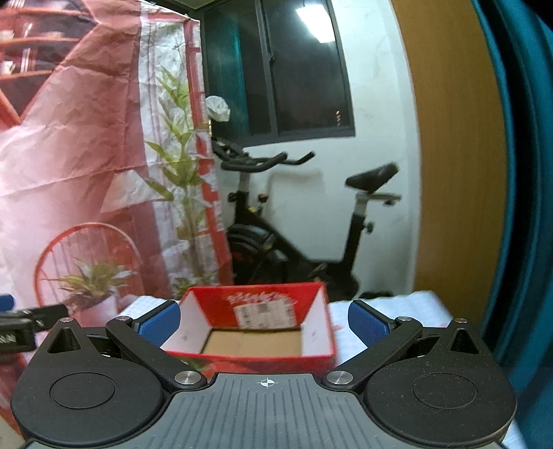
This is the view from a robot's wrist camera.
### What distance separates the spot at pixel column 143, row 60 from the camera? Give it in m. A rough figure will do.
About 0.73 m from the camera.

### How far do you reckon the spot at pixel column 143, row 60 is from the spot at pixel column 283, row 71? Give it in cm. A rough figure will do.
About 97 cm, straight-line.

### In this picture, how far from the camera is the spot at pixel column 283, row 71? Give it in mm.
Approximately 1393 mm.

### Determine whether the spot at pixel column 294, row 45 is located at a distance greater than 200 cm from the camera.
no

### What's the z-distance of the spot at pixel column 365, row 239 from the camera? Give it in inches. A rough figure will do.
I'd estimate 54 in.

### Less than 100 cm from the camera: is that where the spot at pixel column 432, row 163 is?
yes

